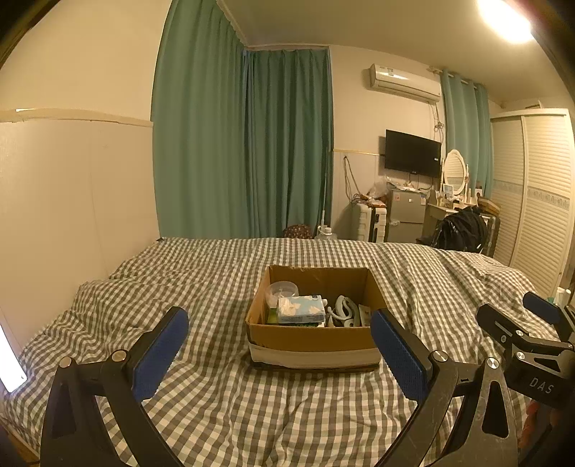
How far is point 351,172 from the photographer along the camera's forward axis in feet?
7.072

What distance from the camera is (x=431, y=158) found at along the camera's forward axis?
1884 mm

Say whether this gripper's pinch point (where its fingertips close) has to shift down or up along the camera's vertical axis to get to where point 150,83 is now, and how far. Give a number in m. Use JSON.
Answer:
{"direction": "up", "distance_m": 0.691}

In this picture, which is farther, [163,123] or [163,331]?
[163,123]

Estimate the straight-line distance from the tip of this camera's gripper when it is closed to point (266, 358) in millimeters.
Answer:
225

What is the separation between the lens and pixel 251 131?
6.960ft

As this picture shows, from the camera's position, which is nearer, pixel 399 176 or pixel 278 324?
pixel 278 324

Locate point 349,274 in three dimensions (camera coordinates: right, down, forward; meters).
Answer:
(0.144, 0.059, 0.438)

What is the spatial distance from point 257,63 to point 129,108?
210.5cm

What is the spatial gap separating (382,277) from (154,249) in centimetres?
73.8

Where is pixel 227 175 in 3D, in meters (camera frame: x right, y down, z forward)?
(-0.420, -0.573, 1.703)

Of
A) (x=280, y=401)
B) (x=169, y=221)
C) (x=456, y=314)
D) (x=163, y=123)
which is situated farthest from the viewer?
(x=169, y=221)

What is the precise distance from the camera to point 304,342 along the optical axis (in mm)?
285

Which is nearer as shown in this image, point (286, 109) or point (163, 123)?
point (163, 123)

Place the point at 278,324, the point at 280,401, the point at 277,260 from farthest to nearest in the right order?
the point at 277,260 → the point at 278,324 → the point at 280,401

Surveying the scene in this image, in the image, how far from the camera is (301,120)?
2.110m

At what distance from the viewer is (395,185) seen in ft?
6.321

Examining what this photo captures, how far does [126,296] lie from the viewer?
403 mm

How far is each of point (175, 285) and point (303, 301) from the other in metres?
0.342

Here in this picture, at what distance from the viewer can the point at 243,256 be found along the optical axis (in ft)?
2.297

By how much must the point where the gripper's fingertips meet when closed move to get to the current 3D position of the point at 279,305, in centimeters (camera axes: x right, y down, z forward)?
(0.1, 5.9, 20.7)

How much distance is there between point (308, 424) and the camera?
21.5 cm

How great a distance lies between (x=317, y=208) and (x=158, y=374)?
7.931 feet

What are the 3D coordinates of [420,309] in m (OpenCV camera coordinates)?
(0.322, 0.145, 0.414)

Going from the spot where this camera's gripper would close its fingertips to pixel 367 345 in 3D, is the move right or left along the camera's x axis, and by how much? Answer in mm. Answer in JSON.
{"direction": "right", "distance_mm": 128}

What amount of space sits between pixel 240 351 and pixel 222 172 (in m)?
1.492

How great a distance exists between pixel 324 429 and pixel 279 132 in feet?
8.059
